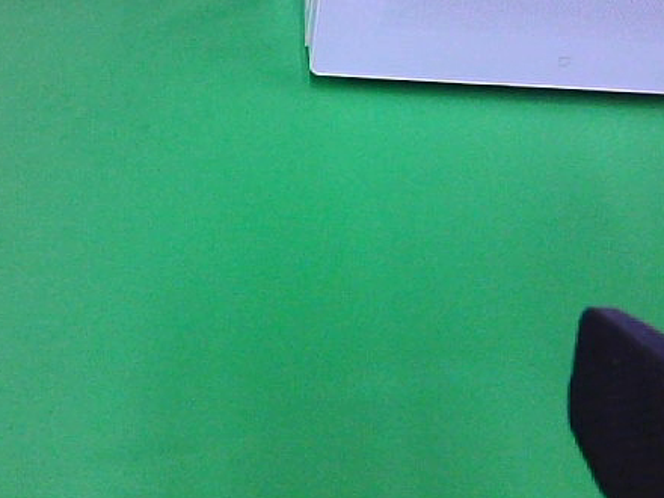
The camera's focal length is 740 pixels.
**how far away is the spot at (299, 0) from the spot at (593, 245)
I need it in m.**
0.295

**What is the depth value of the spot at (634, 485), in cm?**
11.3

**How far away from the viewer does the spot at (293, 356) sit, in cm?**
40.2

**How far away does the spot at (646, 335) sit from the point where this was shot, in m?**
0.113

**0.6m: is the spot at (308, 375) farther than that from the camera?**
no

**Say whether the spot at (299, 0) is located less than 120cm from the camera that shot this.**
yes

